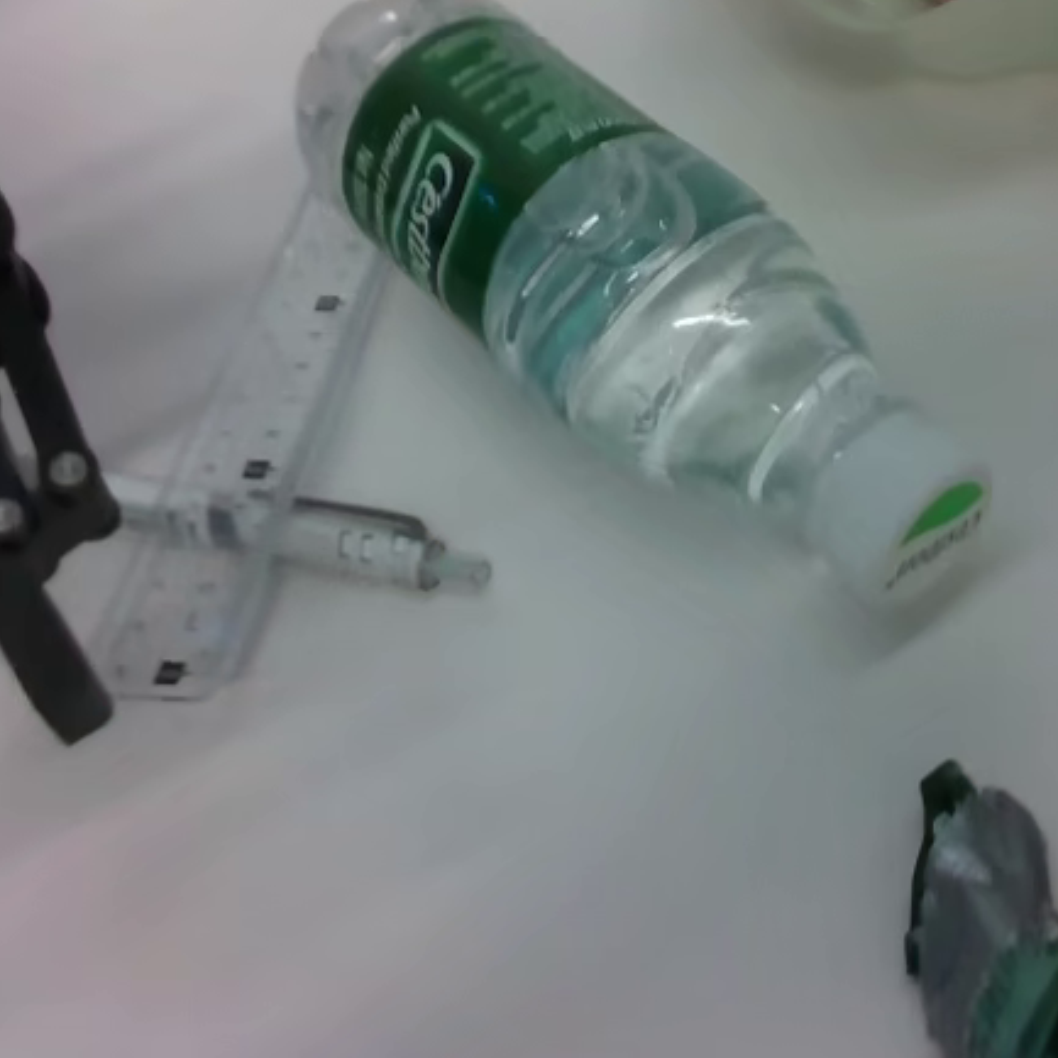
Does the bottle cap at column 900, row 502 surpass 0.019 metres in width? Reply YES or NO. YES.
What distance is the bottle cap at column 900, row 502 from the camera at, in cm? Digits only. 25.1
